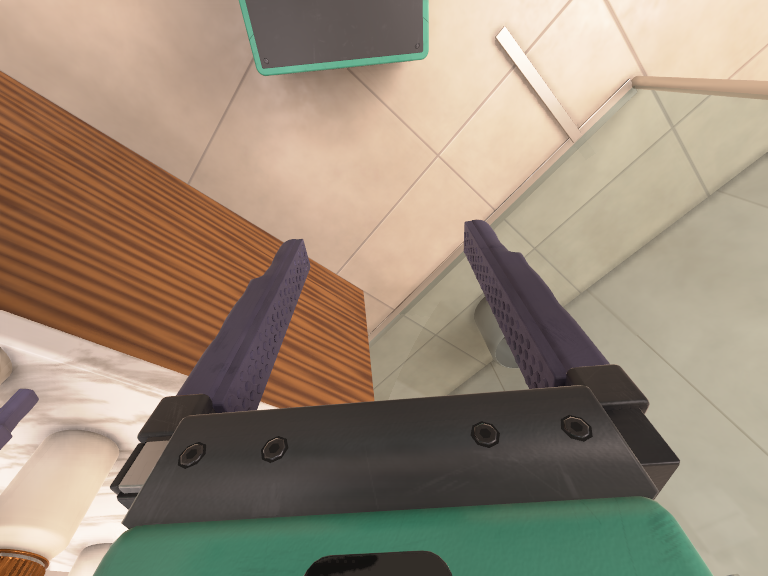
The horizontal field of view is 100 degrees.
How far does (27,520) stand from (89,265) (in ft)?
1.03

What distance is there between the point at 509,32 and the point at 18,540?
4.406 feet

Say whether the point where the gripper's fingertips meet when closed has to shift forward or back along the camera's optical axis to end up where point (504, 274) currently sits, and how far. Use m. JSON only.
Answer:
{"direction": "back", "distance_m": 0.051}

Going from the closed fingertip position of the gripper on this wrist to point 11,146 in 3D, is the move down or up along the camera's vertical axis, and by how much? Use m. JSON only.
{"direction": "up", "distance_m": 0.204}

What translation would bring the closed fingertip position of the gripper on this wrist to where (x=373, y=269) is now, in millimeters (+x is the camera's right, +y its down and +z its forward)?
(-44, -55, 1176)

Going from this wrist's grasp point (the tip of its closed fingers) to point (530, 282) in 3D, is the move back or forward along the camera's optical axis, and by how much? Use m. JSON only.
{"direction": "back", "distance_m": 0.059}

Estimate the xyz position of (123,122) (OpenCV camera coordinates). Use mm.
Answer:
(-773, -491, 957)

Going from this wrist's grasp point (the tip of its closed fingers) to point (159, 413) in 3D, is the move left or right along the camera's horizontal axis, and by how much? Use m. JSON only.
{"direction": "left", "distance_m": 0.053}

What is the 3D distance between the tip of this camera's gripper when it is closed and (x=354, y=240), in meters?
1.11

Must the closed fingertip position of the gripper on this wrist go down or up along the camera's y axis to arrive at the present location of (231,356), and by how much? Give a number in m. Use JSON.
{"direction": "down", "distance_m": 0.042}

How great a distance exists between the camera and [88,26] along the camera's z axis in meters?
0.83

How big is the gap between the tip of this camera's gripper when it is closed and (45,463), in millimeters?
440

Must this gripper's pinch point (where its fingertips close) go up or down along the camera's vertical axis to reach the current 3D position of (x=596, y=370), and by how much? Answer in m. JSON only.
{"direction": "down", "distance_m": 0.041}

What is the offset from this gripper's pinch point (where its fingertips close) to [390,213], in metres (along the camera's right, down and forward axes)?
(0.024, -0.257, 1.044)

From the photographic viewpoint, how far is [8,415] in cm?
28.1

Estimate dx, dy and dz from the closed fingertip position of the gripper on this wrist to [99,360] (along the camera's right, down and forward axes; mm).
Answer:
(-295, 98, 168)

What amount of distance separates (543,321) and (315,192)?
3.731 feet

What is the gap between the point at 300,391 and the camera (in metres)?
0.56

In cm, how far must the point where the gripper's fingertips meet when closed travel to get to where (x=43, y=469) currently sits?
43.8

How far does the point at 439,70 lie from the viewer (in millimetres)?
970
